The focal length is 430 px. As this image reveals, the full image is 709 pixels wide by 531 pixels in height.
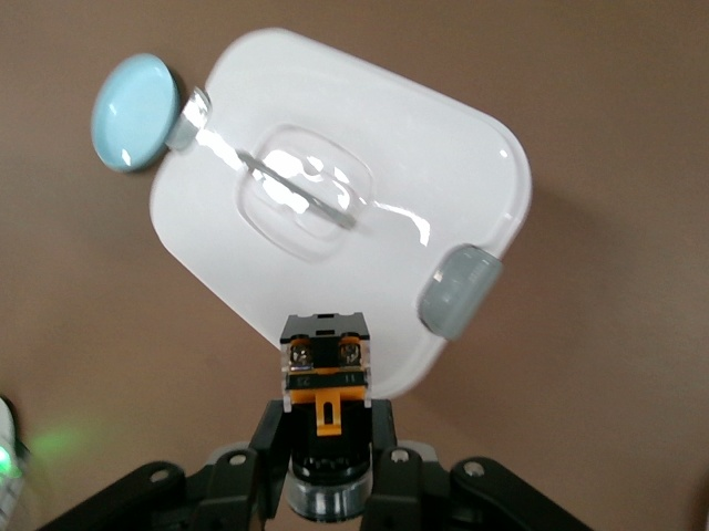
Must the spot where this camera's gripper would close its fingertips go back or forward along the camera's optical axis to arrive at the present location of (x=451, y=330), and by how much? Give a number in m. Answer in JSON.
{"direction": "forward", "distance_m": 0.130}

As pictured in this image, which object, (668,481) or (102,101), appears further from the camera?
(102,101)

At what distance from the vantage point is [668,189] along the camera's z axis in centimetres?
38.2

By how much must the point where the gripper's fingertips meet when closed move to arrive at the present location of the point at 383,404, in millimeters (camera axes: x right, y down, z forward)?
(20, -10, -10)

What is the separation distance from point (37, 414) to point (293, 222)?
64.4cm

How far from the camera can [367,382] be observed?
0.427ft

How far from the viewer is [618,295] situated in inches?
15.28

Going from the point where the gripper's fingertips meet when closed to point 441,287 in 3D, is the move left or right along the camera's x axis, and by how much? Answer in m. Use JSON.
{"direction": "right", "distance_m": 0.069}

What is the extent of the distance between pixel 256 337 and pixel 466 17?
450mm

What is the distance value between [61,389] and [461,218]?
2.313ft

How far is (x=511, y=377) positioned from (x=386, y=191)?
22.6 cm

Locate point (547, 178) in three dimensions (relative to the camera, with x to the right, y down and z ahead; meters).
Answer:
(0.190, -0.088, 0.424)

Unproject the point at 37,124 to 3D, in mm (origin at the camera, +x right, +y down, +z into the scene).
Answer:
(-607, -272, 806)

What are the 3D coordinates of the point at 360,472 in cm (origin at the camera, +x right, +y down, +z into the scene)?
(0.1, 6.5, 13.5)

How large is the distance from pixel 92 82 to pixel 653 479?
3.153 feet

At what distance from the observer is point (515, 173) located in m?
0.291

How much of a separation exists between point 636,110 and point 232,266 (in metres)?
0.404

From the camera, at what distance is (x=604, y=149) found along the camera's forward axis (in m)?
0.407

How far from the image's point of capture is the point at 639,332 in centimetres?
37.8

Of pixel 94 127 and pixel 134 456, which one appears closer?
pixel 134 456

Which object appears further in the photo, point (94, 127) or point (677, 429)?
point (94, 127)

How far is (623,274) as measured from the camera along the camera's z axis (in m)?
0.388

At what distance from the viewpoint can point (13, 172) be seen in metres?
0.816

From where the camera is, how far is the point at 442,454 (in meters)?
0.430

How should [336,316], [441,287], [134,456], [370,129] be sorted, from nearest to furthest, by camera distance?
[336,316]
[441,287]
[370,129]
[134,456]

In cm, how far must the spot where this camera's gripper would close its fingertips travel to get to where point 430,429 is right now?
30.7

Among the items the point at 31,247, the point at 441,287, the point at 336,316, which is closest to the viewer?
the point at 336,316
